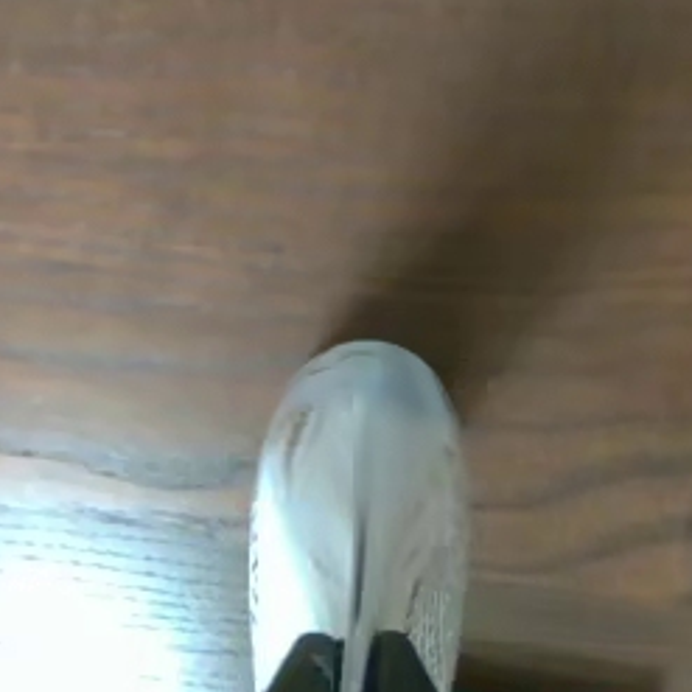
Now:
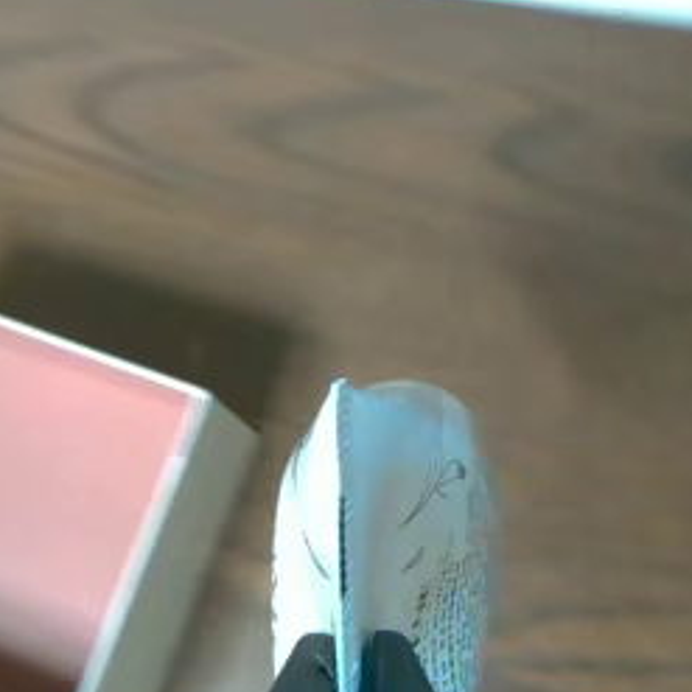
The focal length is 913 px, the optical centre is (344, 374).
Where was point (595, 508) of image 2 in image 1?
[359, 286]
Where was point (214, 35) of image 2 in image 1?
out of view
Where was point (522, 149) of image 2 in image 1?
out of view
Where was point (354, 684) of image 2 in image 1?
on the gripper
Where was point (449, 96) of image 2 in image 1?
out of view
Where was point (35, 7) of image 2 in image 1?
out of view
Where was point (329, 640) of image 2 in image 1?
on the gripper
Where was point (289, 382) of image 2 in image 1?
out of view
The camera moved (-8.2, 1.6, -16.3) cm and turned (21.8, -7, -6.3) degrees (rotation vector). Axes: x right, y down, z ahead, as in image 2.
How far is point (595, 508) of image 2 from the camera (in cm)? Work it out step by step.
In image 1: (359, 286)
Lens distortion: small
Without the rotation = (359, 286) rotated by (-21.8, 7, 6.3) degrees = (465, 650)
Shift in y = 650 − 508 = 142 px
Pixels from centre = 650 − 374 = 276 px
Depth = (focal length × move down − pixels from centre × move ahead) ÷ shift = (913 × 1.6 − 276 × (-16.3)) ÷ 142 = (1460.8 − (-4498.8)) ÷ 142 = 5959.6 ÷ 142 = 42.0 cm
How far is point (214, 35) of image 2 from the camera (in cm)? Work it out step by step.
In image 1: out of view, so can't triangulate
Depth by eye ≈ 52.2 cm
